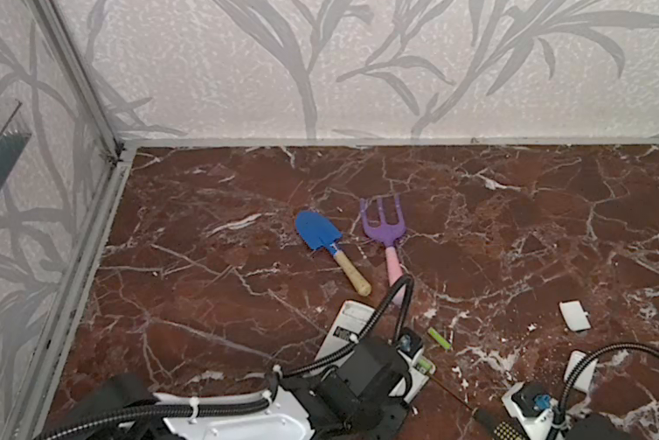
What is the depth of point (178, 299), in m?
1.032
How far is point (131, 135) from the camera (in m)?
1.277
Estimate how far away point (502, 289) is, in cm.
104.5
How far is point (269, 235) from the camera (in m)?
1.109
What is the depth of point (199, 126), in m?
1.268
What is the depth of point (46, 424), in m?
0.904
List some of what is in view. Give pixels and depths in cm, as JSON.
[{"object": "blue toy shovel", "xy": [315, 230], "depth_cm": 114.0}]
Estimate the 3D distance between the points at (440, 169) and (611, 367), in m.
0.467
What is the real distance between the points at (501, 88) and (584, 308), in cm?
43.6
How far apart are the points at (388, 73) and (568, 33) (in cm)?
32.3
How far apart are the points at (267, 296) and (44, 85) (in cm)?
51.3
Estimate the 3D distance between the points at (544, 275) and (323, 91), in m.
0.520
